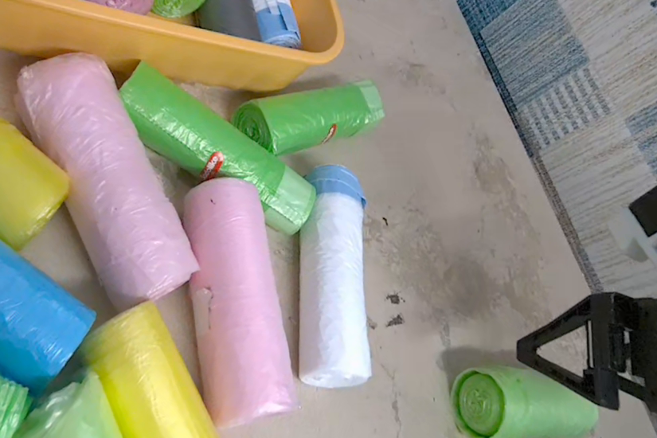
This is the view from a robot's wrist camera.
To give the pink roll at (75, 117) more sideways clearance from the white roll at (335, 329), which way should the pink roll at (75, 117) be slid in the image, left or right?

left

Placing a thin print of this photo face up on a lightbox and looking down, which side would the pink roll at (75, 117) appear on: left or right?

left

